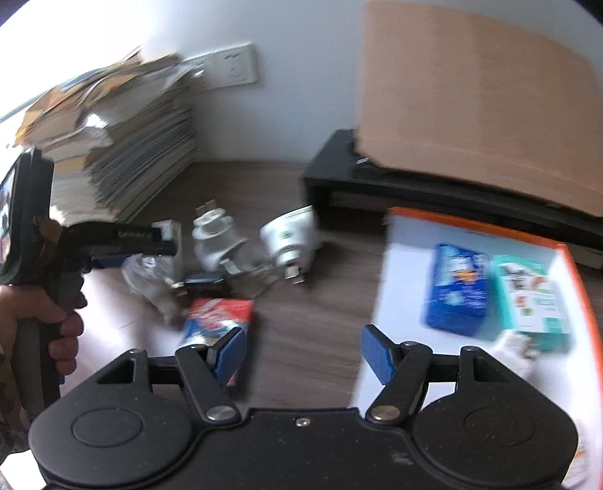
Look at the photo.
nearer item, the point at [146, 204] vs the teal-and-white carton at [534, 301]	The teal-and-white carton at [534, 301].
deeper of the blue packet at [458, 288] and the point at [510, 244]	The point at [510, 244].
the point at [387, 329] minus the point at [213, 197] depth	-21 centimetres.
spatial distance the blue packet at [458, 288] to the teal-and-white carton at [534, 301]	9 centimetres.
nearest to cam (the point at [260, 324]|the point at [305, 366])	The point at [305, 366].
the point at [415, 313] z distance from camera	25 centimetres.
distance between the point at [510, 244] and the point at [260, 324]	29 centimetres.
